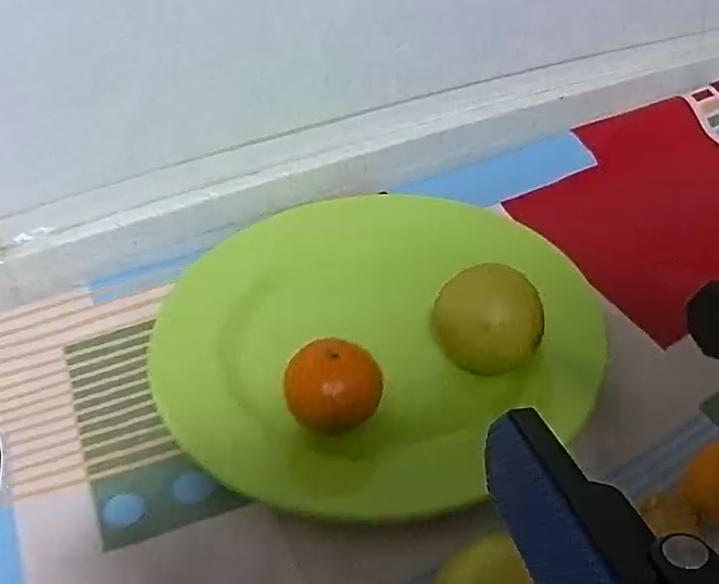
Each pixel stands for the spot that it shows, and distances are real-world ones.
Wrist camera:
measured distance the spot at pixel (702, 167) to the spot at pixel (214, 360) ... 37.2 centimetres
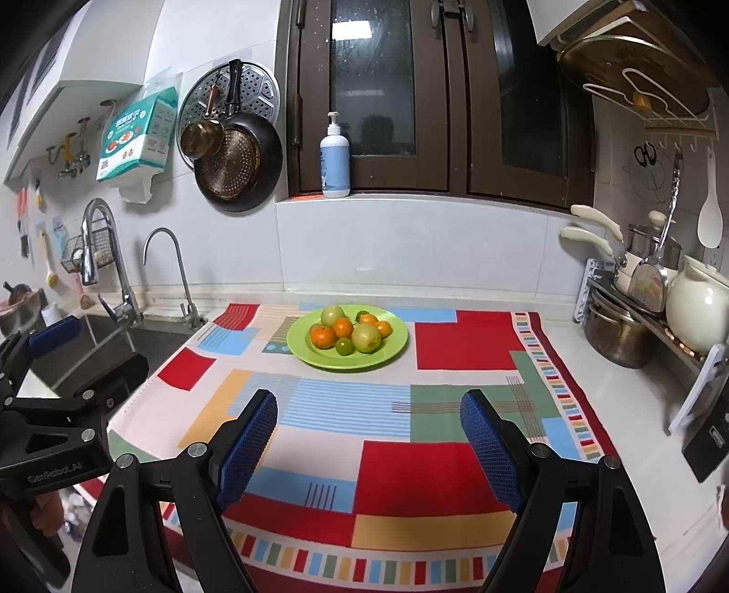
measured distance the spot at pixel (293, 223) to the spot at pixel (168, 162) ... 40.3 centimetres
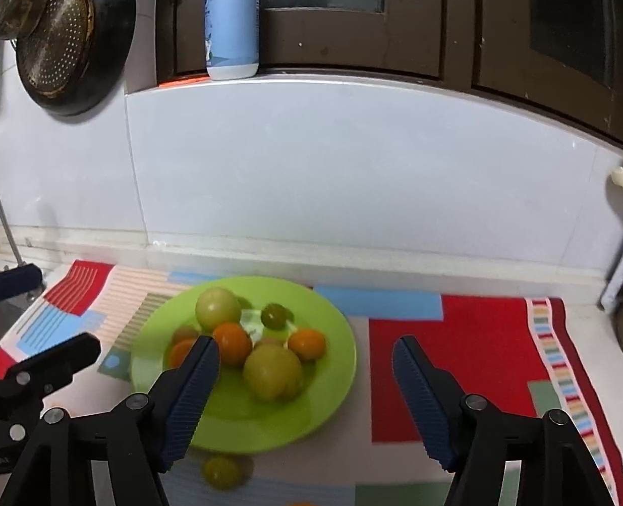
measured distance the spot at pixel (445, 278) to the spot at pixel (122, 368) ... 38.0 centimetres
